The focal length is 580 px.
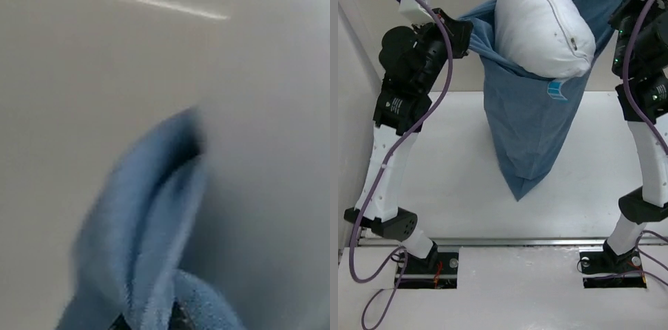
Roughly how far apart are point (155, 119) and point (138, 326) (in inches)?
19.88

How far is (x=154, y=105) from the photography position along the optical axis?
602 millimetres

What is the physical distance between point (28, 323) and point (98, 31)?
14.81 inches

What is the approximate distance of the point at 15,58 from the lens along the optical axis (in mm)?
506

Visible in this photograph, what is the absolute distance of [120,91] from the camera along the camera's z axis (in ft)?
1.88

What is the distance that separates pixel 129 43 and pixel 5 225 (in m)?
0.22

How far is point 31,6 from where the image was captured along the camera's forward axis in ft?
1.61

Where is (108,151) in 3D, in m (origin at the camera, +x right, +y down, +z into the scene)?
(-0.058, -0.013, 0.606)

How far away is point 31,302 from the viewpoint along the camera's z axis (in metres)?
0.69

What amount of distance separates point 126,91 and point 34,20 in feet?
0.38

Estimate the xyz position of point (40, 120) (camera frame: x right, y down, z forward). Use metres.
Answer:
(-0.115, -0.040, 0.550)

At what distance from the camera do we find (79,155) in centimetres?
59.3

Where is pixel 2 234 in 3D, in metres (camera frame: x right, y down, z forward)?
(-0.170, 0.073, 0.604)

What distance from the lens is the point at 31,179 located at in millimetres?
581

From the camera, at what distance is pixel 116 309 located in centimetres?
12.7

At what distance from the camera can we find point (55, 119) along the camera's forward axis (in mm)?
556
